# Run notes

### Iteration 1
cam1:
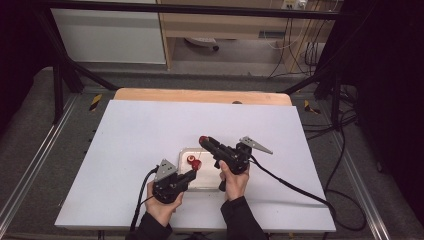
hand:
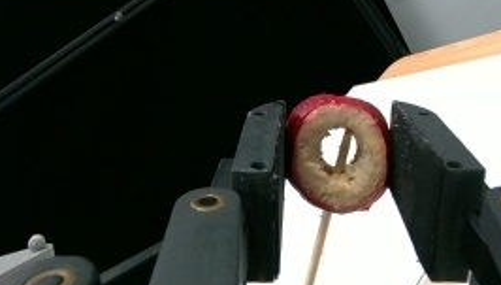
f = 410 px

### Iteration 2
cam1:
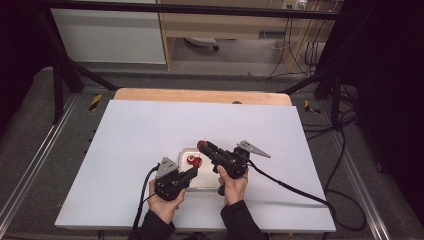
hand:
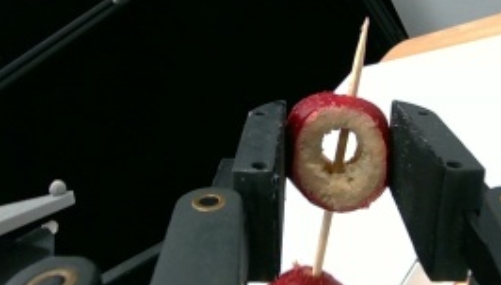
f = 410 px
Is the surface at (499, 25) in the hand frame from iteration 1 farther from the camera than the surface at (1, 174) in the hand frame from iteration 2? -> Yes.
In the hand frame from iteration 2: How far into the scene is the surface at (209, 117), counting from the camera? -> About 1.3 m.
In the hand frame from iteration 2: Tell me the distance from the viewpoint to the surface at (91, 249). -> About 1.2 m.
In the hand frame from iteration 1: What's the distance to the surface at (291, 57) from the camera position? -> About 1.4 m.
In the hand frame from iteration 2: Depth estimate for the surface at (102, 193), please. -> About 1.2 m.
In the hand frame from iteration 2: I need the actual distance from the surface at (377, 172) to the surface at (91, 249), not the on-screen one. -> About 1.2 m.
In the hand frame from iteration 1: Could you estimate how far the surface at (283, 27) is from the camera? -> About 1.4 m.
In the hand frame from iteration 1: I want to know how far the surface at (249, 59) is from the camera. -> About 1.4 m.
